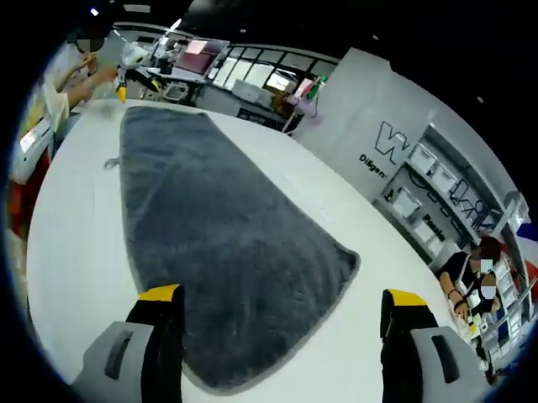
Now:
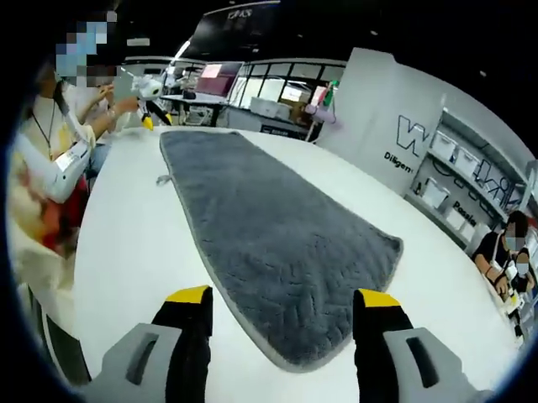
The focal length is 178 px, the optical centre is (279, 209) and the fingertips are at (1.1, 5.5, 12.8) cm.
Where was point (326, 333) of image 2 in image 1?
[247, 358]
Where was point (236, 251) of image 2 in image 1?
[161, 256]
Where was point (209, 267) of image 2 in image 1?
[135, 272]
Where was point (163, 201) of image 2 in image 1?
[105, 188]
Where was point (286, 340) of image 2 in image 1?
[204, 361]
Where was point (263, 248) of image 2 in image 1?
[193, 254]
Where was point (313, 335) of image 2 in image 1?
[232, 359]
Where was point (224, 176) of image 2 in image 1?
[173, 164]
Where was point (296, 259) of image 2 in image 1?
[229, 270]
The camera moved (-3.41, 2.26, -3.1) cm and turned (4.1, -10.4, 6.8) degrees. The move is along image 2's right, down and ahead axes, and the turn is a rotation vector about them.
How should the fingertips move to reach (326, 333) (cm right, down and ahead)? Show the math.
In image 1: (247, 358)
Lens distortion: too large to triangulate
Depth by eye ≈ 13.7 cm
Right of the camera ≈ 4.6 cm
Down from the camera ≈ 12.1 cm
Offset = (right, down, depth) − fingertips = (4.6, 12.1, 13.7) − (1.1, 5.5, 12.8) = (3.5, 6.6, 0.9) cm
Would the fingertips close on that exact spot? no
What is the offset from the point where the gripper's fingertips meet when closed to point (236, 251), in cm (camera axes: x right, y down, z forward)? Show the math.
In image 1: (161, 256)
Lens distortion: too large to triangulate
Depth by eye ≈ 19.6 cm
Right of the camera ≈ -4.9 cm
Down from the camera ≈ 4.8 cm
Offset = (right, down, depth) − fingertips = (-4.9, 4.8, 19.6) − (1.1, 5.5, 12.8) = (-6.0, -0.7, 6.8) cm
Would the fingertips close on that exact spot? no
